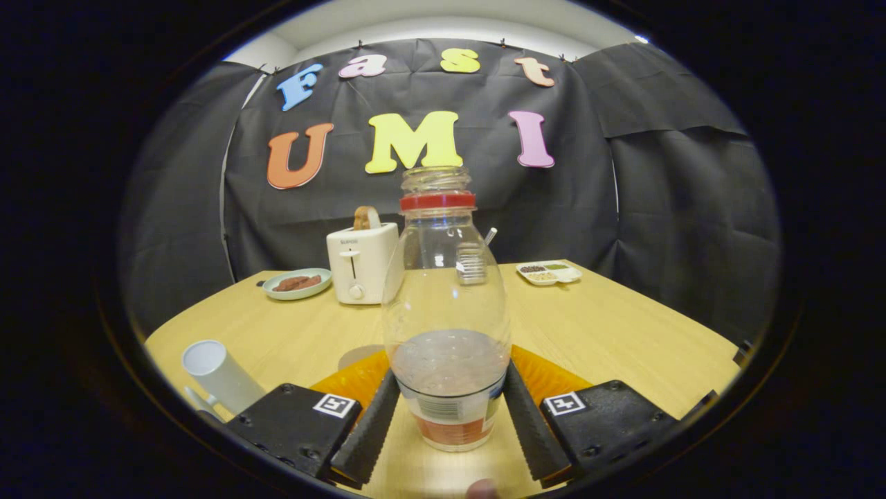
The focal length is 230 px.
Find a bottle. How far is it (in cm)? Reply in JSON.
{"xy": [444, 305], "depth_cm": 9.2}
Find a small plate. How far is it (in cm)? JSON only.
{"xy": [281, 295], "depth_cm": 42.3}
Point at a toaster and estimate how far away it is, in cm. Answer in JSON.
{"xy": [361, 248], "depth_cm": 41.4}
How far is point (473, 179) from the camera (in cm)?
74.4
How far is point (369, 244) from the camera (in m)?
0.417
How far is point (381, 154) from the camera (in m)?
0.718
